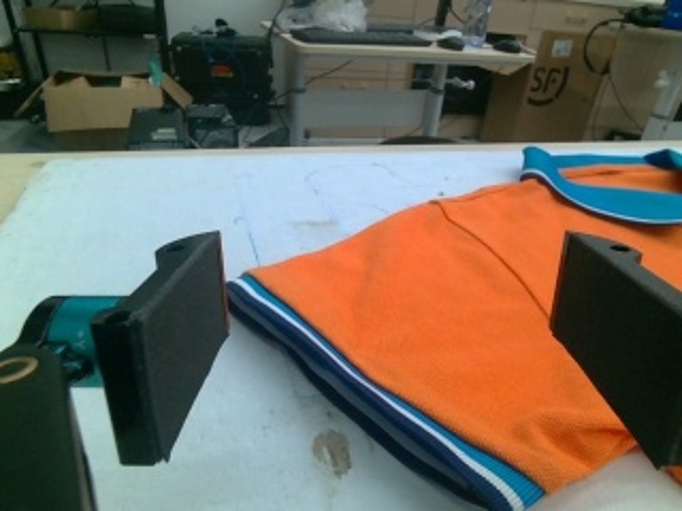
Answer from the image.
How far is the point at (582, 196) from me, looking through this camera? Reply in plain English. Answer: Estimated at 33.4 centimetres.
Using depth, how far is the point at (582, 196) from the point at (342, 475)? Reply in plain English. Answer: It comes to 28.4 centimetres.
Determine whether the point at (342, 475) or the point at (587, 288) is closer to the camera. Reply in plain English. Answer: The point at (587, 288) is closer.
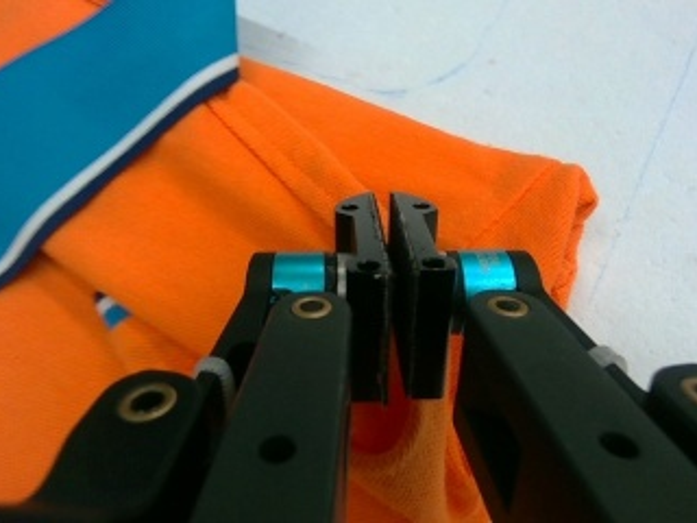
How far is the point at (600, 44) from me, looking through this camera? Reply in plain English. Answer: Estimated at 18.2 centimetres.
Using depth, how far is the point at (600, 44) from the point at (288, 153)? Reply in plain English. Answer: It comes to 13.0 centimetres.
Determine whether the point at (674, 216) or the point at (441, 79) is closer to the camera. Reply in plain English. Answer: The point at (674, 216) is closer.
